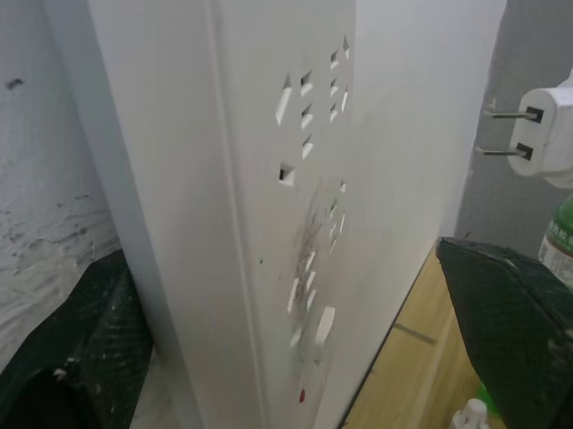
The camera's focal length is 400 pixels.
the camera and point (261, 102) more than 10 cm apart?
no
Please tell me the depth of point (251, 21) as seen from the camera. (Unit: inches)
2.5 in
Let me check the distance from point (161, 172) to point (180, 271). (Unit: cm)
1.8 cm
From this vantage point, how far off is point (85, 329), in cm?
6.0 cm
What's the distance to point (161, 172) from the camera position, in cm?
5.9 cm
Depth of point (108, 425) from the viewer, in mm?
63 mm
